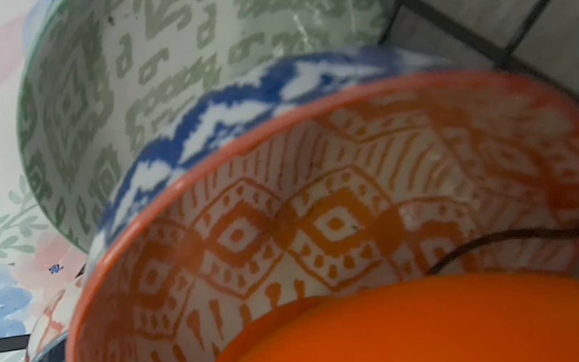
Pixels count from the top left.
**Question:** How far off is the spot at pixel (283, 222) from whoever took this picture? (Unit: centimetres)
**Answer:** 15.8 centimetres

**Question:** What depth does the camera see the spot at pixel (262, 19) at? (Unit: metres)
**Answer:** 0.175 metres

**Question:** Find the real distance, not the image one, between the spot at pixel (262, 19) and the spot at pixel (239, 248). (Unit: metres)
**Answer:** 0.073 metres

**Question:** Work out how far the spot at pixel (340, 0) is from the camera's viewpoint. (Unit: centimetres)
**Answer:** 16.5 centimetres

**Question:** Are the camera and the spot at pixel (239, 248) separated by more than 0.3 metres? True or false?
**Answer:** false

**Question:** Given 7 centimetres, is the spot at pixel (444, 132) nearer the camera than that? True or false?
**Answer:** false

